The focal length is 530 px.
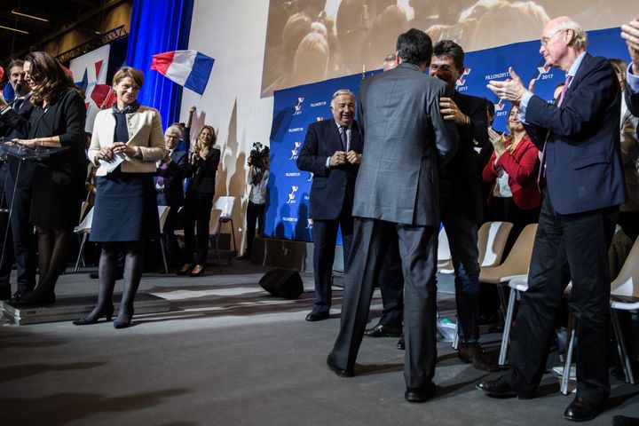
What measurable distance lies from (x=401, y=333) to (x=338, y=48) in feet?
17.9

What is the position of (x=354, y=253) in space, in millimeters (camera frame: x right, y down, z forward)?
(160, 184, 2398)

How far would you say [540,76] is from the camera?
508 cm

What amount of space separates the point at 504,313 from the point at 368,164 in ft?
5.08

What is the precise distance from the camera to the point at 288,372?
2.43m

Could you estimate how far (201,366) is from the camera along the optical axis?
2469 millimetres

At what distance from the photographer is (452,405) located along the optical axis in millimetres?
2078

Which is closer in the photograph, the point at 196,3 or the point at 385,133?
the point at 385,133

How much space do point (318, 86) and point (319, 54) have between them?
29.8 inches

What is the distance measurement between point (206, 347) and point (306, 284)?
10.4 ft

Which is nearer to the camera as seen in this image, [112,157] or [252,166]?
[112,157]

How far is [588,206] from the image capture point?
6.48 feet

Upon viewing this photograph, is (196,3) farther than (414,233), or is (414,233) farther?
(196,3)

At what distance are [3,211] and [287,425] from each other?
10.9 feet

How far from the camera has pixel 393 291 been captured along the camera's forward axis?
350 cm

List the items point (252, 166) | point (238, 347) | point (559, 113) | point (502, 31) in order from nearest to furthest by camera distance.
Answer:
point (559, 113) < point (238, 347) < point (502, 31) < point (252, 166)

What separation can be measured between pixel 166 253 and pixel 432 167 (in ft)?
17.0

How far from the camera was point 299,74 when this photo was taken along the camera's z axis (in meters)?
8.38

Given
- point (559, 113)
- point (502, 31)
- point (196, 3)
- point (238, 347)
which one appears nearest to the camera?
point (559, 113)

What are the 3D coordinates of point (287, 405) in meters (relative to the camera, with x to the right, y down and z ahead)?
(-0.12, 0.72, 1.98)

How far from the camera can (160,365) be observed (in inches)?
96.6

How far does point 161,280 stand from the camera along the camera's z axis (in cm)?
577

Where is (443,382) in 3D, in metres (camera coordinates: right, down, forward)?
(0.57, 0.77, 2.41)
